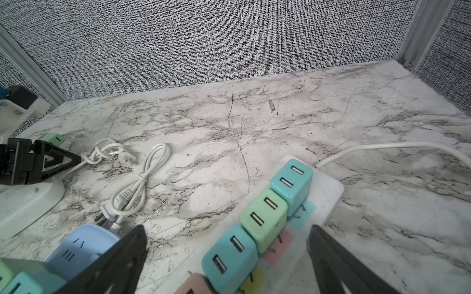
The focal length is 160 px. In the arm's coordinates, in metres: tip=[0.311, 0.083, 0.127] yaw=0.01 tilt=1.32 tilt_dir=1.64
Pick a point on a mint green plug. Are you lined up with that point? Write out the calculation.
Mint green plug: pixel (264, 217)
Where the gripper would land if lowered straight down: (242, 261)
Offset right in the picture ~ 0.020 m
Offset up in the picture ~ 0.028 m
Picture right, in the arm's axes = (cos(yaw), sin(yaw)) = (cos(0.01), sin(0.01)) = (1.000, 0.010)
Picture up, in the arm's axes = (-sin(yaw), cos(yaw)) = (-0.010, 1.000)
Move = offset right * picture right + offset up * picture up = 0.020 * (1.000, 0.010) + 0.028 * (-0.010, 1.000) = (0.020, 0.028) m
New position = tip + move = (0.311, 0.083) + (0.020, 0.028) = (0.331, 0.111) m
Length of the move = sqrt(0.020**2 + 0.028**2) = 0.034 m
Lined up (within 0.02 m)? 0.034 >= 0.02, so no
